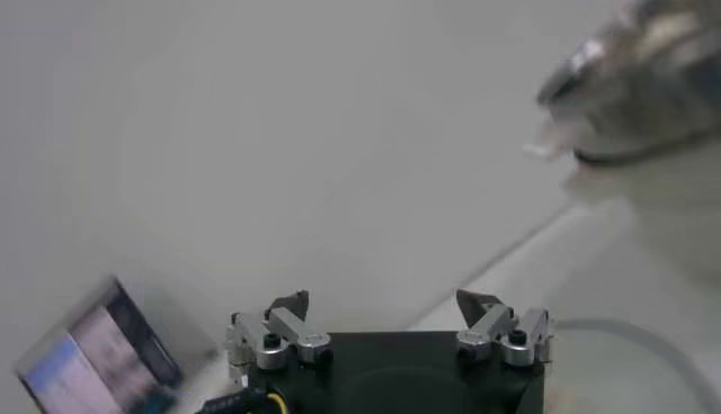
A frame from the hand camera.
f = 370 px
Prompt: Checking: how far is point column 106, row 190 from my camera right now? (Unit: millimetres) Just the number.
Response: 746

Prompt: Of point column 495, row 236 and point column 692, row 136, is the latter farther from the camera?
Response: No.

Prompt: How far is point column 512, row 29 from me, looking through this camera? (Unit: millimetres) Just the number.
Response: 594

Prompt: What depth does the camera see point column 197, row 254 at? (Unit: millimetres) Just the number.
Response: 753

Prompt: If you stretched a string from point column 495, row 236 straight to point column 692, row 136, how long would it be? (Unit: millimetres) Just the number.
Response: 436

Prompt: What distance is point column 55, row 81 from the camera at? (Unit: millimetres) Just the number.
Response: 703

